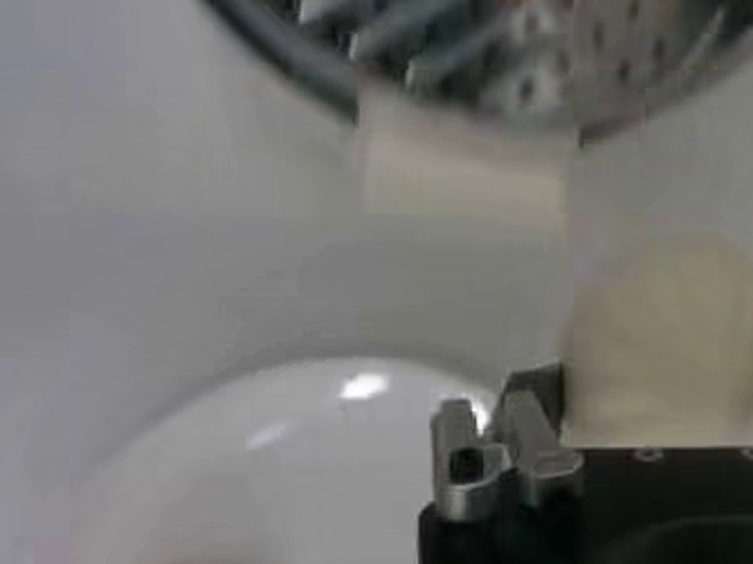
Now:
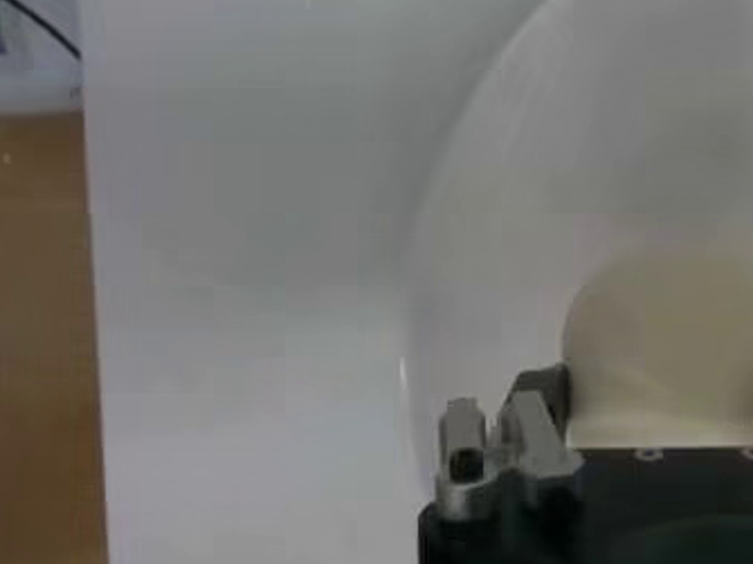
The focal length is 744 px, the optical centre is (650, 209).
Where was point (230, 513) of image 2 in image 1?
out of view
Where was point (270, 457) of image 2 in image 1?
out of view
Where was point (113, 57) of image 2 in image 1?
out of view
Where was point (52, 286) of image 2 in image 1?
out of view
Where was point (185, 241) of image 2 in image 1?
out of view
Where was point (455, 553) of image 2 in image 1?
on the gripper
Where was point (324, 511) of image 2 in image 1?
out of view
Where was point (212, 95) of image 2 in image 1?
out of view
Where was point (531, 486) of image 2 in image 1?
on the gripper
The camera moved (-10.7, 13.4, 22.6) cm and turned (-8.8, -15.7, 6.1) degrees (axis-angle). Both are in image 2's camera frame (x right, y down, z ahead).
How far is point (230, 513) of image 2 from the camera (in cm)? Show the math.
Same point in image 1: out of view, so can't triangulate
Depth ≈ 25.2 cm
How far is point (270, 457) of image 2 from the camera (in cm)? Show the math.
Same point in image 1: out of view, so can't triangulate
Depth ≈ 25.3 cm
